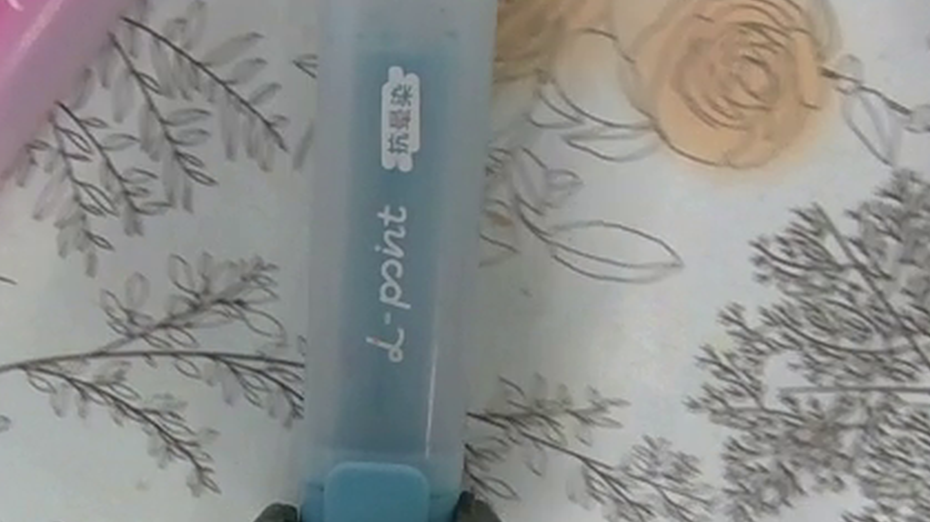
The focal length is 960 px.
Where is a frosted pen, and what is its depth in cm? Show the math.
Location: (409, 18)
Endpoints: (311, 311), (464, 319)
Apparent span = √((464 - 311)² + (319 - 311)²) = 153 px
Actual span ≈ 2.1 cm
Depth = focal length · actual span / apparent span = 960 · 2.1 / 153 = 13.2 cm
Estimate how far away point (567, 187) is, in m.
0.143
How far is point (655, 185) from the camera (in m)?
0.143
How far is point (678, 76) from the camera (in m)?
0.139
